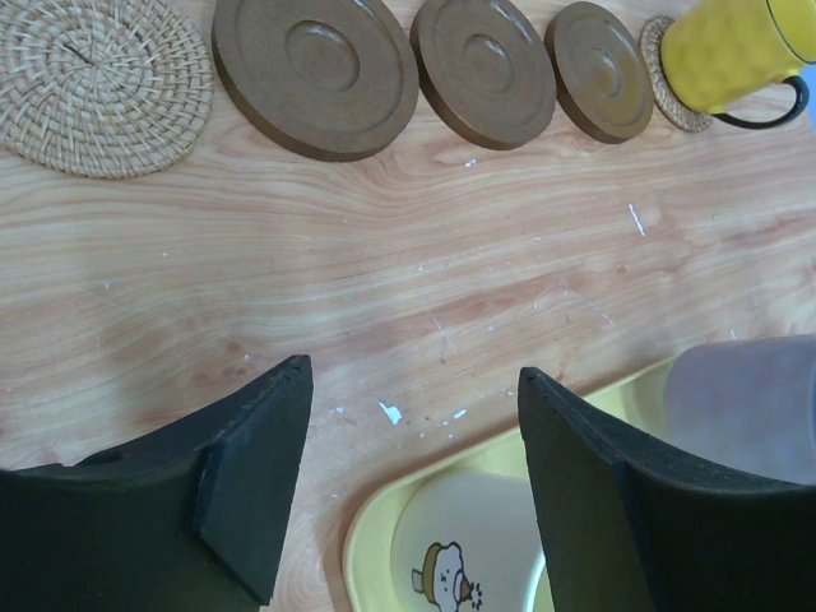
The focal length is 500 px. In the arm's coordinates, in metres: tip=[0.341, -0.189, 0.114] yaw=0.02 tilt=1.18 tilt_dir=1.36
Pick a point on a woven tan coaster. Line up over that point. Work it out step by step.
Woven tan coaster: at (106, 79)
Going straight down, the gripper lands at: (312, 393)
Gap right in the picture ≈ -0.104 m
Gap up in the picture ≈ 0.124 m
Picture right, in the arm's axes = (cos(yaw), sin(yaw)) = (cos(0.02), sin(0.02)) = (1.000, 0.020)
Picture up, in the arm's axes = (-sin(yaw), cos(yaw)) = (-0.020, 1.000)
Move = gap right × picture right + gap up × picture up = -0.104 × (1.000, 0.020) + 0.124 × (-0.020, 1.000) = (-0.106, 0.122) m
Target = tip + move = (0.341, -0.189) + (-0.106, 0.122) = (0.235, -0.067) m
Distance to move = √((-0.106)² + 0.122²) = 0.162 m
Lined up already (within 0.02 m)? 0.162 ≥ 0.02, so no
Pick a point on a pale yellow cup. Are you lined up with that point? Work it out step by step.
Pale yellow cup: at (732, 47)
Going straight down, the gripper lands at: (312, 393)
Gap right in the picture ≈ 0.285 m
Gap up in the picture ≈ 0.271 m
Picture right, in the arm's axes = (cos(yaw), sin(yaw)) = (cos(0.02), sin(0.02)) = (1.000, 0.020)
Picture up, in the arm's axes = (-sin(yaw), cos(yaw)) = (-0.020, 1.000)
Move = gap right × picture right + gap up × picture up = 0.285 × (1.000, 0.020) + 0.271 × (-0.020, 1.000) = (0.280, 0.277) m
Target = tip + move = (0.341, -0.189) + (0.280, 0.277) = (0.621, 0.088) m
Distance to move = √(0.280² + 0.277²) = 0.394 m
Lined up (within 0.02 m)? 0.394 ≥ 0.02, so no
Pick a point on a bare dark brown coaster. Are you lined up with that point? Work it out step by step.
Bare dark brown coaster: at (602, 73)
Going straight down, the gripper lands at: (312, 393)
Gap right in the picture ≈ 0.202 m
Gap up in the picture ≈ 0.251 m
Picture right, in the arm's axes = (cos(yaw), sin(yaw)) = (cos(0.02), sin(0.02)) = (1.000, 0.020)
Picture up, in the arm's axes = (-sin(yaw), cos(yaw)) = (-0.020, 1.000)
Move = gap right × picture right + gap up × picture up = 0.202 × (1.000, 0.020) + 0.251 × (-0.020, 1.000) = (0.197, 0.255) m
Target = tip + move = (0.341, -0.189) + (0.197, 0.255) = (0.538, 0.066) m
Distance to move = √(0.197² + 0.255²) = 0.322 m
Lined up (within 0.02 m)? 0.322 ≥ 0.02, so no
